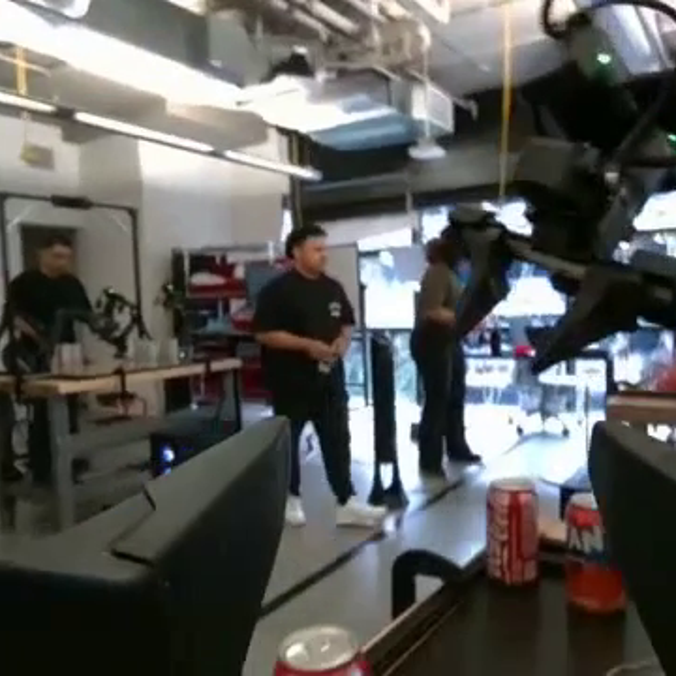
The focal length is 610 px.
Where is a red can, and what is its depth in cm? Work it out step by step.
Pixel: (513, 504)
Endpoints: (512, 479), (512, 584)
Span in the image = 584 - 479 = 105 px
Actual span ~ 13.5 cm
Distance from the camera = focal length * actual span / span in the image = 610 * 13.5 / 105 = 78.4 cm
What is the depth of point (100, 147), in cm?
518.8
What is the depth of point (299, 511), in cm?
366.7
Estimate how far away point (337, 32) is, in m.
4.04
